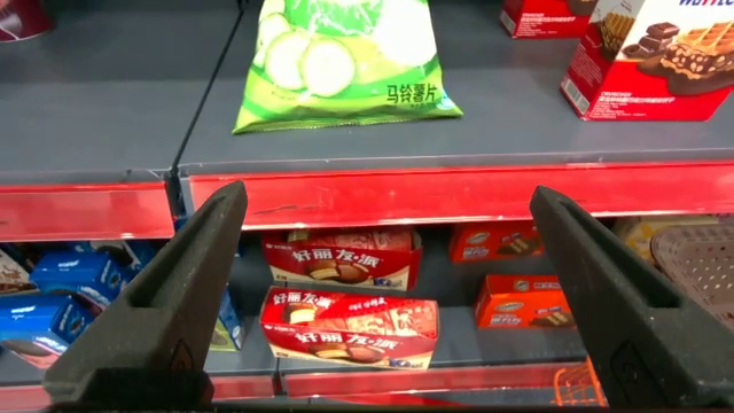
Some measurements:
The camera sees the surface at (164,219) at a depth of 27.3 centimeters.
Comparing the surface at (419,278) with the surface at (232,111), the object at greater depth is the surface at (419,278).
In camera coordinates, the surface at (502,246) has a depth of 67.9 centimeters.
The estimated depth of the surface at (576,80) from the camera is 30.0 centimeters.
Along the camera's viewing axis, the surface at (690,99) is 27.8 centimeters out.
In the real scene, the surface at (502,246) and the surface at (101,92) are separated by 62.1 centimeters, point to point.
